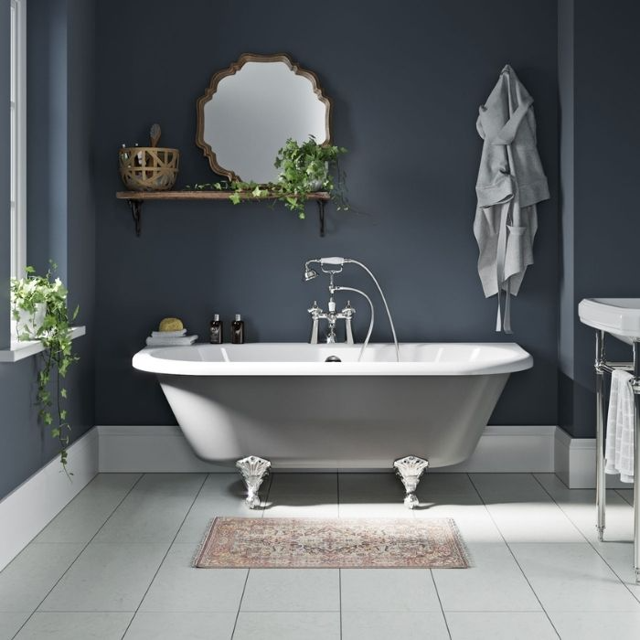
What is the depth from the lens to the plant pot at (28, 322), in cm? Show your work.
Opposite edges: (36, 303), (36, 339)
True size parallel to the image plane ≈ 13.0 cm
Size in pixels = 339 − 303 = 36 px
Focal length ≈ 890 px
Distance from the camera = focal length × true size ÷ size in pixels = 890 × 13.0 ÷ 36 = 321.4 cm
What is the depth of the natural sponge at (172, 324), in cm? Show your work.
Opposite edges: (158, 326), (184, 326)
True size parallel to the image plane ≈ 11.8 cm
Size in pixels = 184 − 158 = 26 px
Distance from the camera = focal length × true size ÷ size in pixels = 890 × 11.8 ÷ 26 = 403.9 cm
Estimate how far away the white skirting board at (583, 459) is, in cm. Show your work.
Opposite edges: (556, 427), (630, 486)
True size parallel to the image plane ≈ 42.5 cm
Size in pixels = √((630 − 556)² + (486 − 427)²) = 95 px
Distance from the camera = focal length × true size ÷ size in pixels = 890 × 42.5 ÷ 95 = 398.2 cm
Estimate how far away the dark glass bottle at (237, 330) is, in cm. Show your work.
Opposite edges: (237, 313), (238, 344)
True size parallel to the image plane ≈ 14.3 cm
Size in pixels = √((238 − 237)² + (344 − 313)²) = 31 px
Distance from the camera = focal length × true size ÷ size in pixels = 890 × 14.3 ÷ 31 = 410.5 cm
